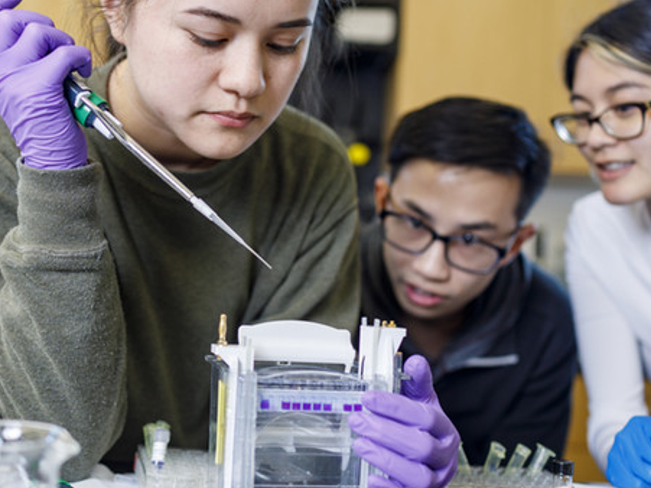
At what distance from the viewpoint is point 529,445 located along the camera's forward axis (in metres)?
1.61

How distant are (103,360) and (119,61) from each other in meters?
0.45

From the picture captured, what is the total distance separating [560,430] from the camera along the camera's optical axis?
1.67 metres

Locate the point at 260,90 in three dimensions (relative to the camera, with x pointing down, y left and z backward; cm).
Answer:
(-17, 7, -89)

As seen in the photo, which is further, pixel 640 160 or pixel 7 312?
pixel 640 160

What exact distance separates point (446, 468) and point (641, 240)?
0.94m

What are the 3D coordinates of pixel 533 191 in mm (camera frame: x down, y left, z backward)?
(-102, -399, -1633)

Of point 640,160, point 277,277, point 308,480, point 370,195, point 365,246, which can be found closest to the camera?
point 308,480

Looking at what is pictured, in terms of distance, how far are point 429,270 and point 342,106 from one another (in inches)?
65.7

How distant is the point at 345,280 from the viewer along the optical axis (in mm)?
1173

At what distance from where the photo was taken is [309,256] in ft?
3.79

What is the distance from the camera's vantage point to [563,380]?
1.67m

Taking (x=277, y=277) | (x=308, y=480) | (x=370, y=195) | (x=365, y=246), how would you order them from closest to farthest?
1. (x=308, y=480)
2. (x=277, y=277)
3. (x=365, y=246)
4. (x=370, y=195)

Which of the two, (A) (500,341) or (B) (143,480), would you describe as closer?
(B) (143,480)

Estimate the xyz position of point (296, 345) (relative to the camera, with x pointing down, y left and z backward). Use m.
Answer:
(0.10, 0.03, -0.79)

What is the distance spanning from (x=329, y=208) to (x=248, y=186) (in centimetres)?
13

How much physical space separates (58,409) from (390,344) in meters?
0.36

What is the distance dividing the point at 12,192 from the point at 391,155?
851 mm

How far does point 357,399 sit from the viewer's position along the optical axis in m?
0.76

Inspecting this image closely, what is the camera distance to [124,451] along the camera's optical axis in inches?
42.2

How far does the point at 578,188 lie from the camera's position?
11.0ft

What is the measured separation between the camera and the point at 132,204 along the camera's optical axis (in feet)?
3.48

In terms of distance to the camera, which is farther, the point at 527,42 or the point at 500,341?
the point at 527,42
